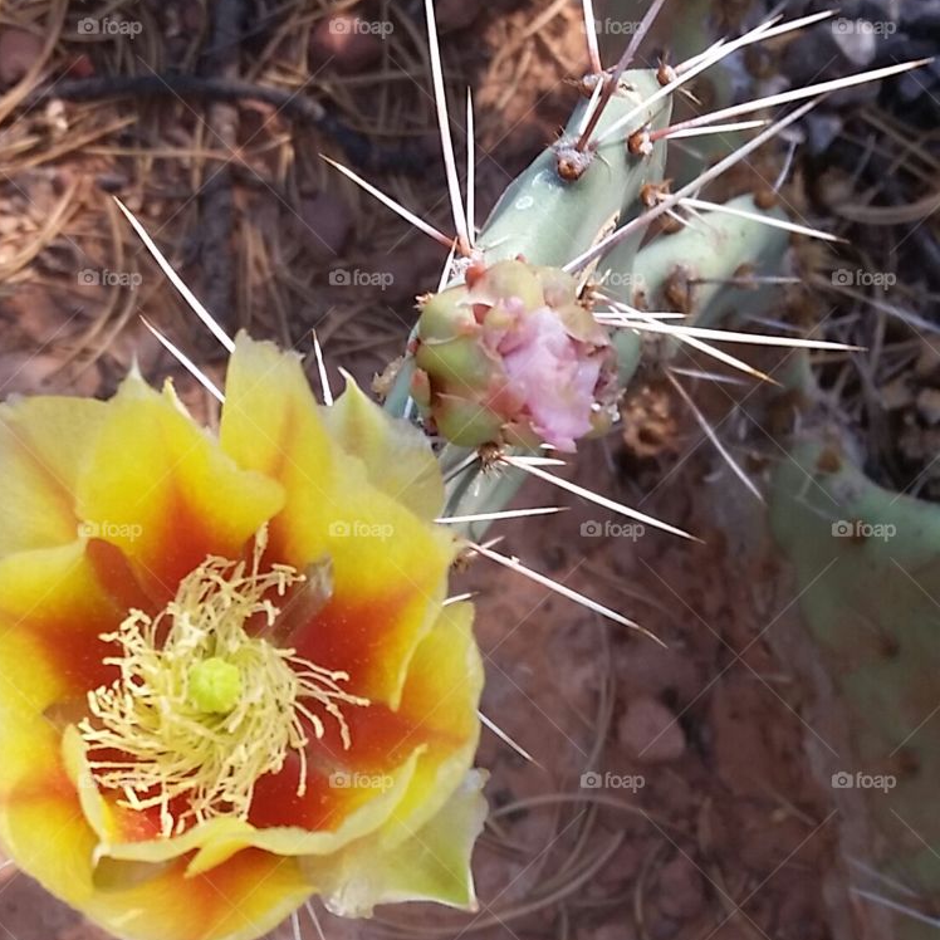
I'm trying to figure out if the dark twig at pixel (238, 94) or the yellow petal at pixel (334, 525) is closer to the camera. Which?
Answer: the yellow petal
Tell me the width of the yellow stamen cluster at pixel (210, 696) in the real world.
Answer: 3.2 centimeters
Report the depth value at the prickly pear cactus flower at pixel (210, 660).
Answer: 21.8 centimeters
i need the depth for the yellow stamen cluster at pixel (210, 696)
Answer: 21.4 centimeters
